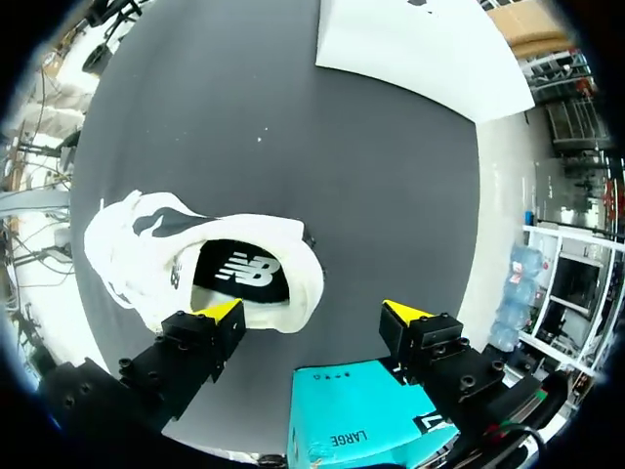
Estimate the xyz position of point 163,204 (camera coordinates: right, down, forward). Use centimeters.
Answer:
(-15.5, -2.7, 17.0)

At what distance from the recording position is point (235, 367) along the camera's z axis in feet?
0.757

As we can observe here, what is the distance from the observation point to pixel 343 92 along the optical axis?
21.6cm

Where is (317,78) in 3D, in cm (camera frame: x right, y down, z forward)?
(0.4, -18.9, 20.8)

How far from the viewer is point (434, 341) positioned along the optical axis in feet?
0.224

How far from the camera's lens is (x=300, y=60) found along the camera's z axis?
0.200 m

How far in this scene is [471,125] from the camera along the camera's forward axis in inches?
10.13

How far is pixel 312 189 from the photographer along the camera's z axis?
22.3cm

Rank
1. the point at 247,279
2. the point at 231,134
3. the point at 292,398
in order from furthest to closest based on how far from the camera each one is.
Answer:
the point at 292,398
the point at 231,134
the point at 247,279

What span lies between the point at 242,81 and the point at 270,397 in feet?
1.482

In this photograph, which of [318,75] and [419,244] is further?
[419,244]

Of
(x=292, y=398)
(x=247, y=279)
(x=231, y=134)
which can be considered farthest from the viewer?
(x=292, y=398)

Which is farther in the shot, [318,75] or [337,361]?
[337,361]

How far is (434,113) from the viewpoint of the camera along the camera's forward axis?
241mm

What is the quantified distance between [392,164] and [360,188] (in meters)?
0.055

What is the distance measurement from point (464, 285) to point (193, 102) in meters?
0.496

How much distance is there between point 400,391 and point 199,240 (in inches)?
11.29

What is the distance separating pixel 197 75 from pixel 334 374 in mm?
441

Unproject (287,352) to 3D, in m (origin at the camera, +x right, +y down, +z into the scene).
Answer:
(-0.036, 0.163, 0.241)

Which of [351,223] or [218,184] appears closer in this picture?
[218,184]

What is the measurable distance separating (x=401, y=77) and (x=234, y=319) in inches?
12.35

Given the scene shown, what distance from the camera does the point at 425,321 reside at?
0.258 ft

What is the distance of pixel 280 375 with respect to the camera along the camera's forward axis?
0.244m
